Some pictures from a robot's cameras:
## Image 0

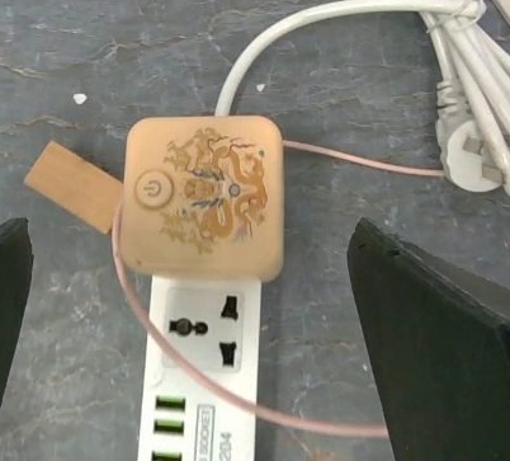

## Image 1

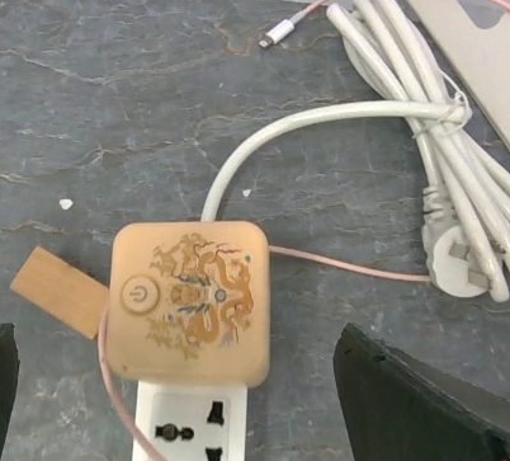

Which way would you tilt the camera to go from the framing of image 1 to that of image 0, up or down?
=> down
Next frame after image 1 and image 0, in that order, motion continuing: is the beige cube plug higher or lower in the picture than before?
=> higher
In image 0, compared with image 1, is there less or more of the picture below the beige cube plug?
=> more
